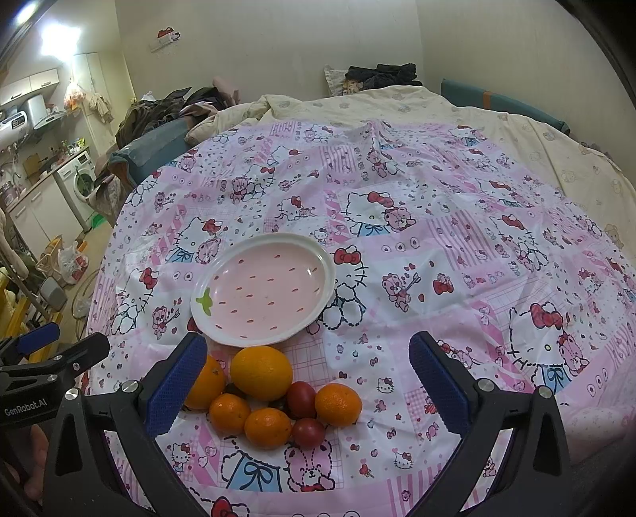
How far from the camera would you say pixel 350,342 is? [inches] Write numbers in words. ten inches
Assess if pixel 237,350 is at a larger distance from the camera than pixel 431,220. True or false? false
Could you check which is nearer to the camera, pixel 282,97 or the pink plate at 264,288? the pink plate at 264,288
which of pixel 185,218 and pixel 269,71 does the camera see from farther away pixel 269,71
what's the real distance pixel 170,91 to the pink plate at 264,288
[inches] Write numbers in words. sixty-five inches
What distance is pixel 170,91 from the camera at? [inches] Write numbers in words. forty-four inches
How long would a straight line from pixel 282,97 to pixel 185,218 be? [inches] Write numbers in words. thirty-two inches
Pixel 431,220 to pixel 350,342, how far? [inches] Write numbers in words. nine inches
